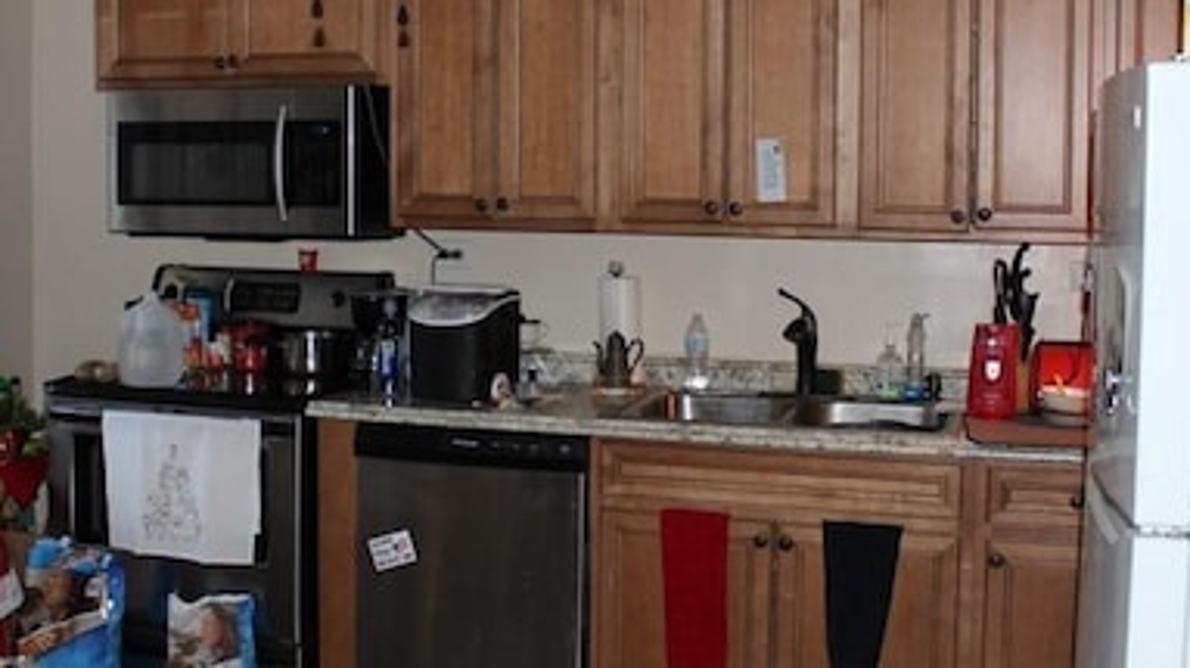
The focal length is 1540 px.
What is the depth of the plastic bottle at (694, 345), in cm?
423.0
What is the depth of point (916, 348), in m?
4.066
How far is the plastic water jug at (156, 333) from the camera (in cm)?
430.9
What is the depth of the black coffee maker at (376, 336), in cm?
430.5
